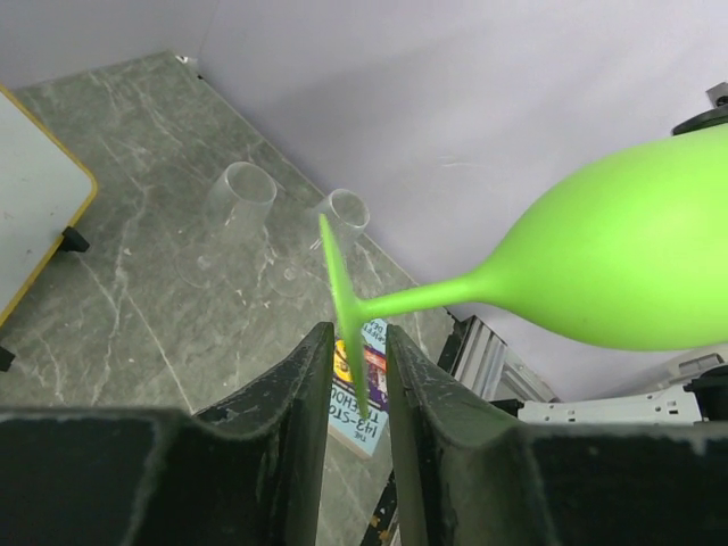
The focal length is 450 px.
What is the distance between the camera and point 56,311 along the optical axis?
1.545 feet

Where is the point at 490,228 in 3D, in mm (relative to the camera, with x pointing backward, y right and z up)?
(-748, 215, 81)

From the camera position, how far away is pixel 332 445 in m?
0.576

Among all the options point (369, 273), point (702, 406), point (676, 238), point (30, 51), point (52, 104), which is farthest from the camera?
point (369, 273)

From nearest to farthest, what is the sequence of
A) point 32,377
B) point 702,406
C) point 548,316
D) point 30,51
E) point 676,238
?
1. point 676,238
2. point 548,316
3. point 32,377
4. point 702,406
5. point 30,51

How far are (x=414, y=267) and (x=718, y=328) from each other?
72.8 cm

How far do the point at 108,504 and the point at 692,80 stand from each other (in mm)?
687

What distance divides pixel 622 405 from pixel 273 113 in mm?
706

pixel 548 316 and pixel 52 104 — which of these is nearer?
pixel 548 316

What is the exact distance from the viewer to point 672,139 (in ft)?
0.497

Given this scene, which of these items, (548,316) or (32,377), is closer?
(548,316)

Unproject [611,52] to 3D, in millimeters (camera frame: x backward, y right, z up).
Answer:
(-542, 306, 275)

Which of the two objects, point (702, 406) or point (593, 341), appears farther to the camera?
point (702, 406)

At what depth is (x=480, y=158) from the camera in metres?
0.689

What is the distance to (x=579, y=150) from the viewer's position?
62.2 cm

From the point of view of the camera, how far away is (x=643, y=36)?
52.0cm

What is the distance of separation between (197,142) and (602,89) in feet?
1.916

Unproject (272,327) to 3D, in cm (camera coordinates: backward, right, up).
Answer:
(-61.2, -12.4, -7.0)

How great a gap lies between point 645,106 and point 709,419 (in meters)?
0.378

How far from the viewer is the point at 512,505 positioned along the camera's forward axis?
4.0 cm

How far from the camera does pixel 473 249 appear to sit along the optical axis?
2.584ft

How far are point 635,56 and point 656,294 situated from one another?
0.540m

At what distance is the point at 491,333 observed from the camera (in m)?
0.884
